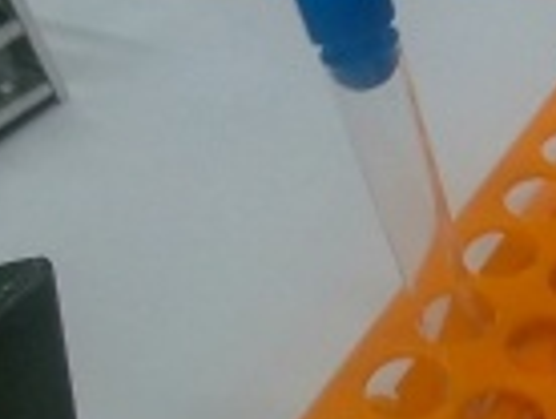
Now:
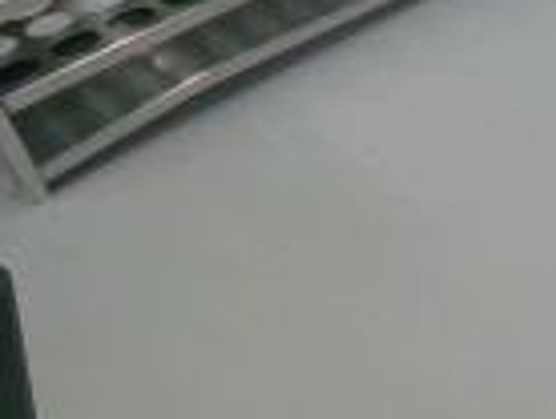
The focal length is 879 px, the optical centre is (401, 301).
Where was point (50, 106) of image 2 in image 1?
out of view
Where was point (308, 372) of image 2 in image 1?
out of view
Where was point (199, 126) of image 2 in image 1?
out of view
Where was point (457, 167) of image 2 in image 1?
out of view
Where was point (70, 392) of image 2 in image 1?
out of view
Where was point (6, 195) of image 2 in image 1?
out of view
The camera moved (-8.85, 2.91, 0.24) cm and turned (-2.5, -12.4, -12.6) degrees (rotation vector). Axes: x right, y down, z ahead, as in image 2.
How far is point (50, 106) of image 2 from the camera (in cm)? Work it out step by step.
In image 1: out of view, so can't triangulate
Depth ≈ 32.2 cm
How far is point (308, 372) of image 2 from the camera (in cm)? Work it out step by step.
In image 1: out of view, so can't triangulate
Depth ≈ 24.8 cm
